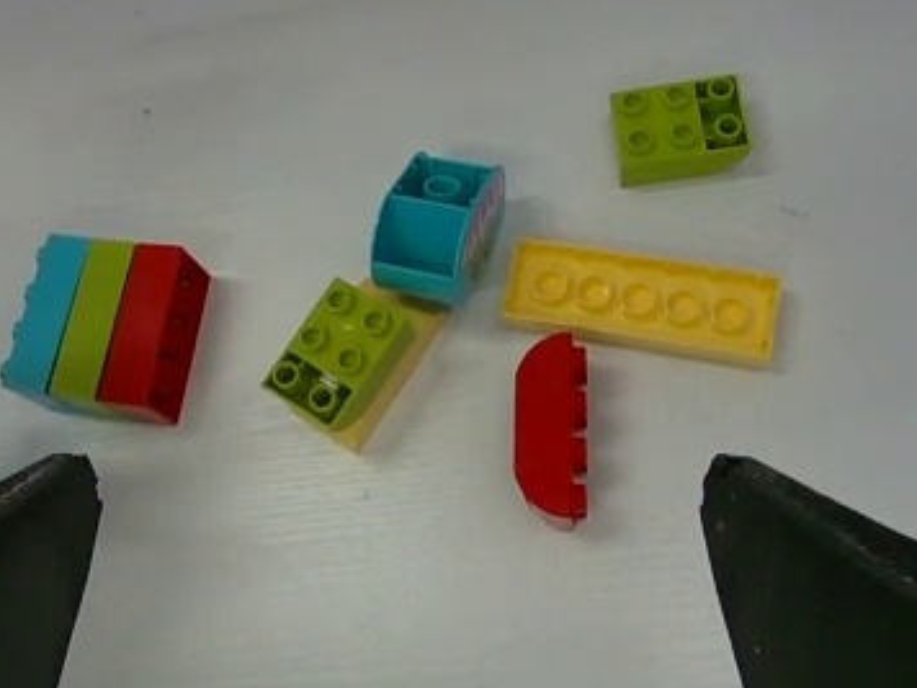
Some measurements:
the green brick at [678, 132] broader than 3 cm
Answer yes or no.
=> Yes.
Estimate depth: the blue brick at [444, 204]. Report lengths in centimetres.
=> 34.6 cm.
